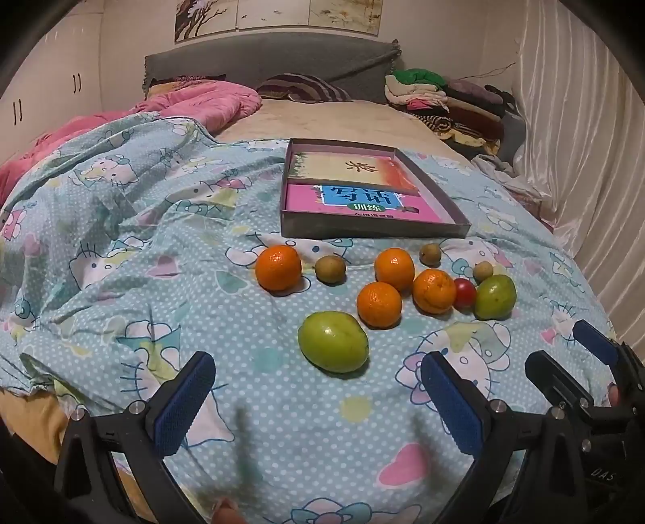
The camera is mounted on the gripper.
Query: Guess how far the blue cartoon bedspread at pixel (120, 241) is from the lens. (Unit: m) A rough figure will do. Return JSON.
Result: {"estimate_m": 0.24}
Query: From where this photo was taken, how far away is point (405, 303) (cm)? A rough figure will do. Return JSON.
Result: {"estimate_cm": 21}
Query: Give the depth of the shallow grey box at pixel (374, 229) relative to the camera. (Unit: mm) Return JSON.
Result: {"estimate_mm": 252}
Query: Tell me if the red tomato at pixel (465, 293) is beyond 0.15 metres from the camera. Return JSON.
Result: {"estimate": true}
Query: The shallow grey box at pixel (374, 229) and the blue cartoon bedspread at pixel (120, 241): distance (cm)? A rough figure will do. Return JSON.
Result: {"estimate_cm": 31}
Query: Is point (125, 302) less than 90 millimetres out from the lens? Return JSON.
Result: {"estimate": false}
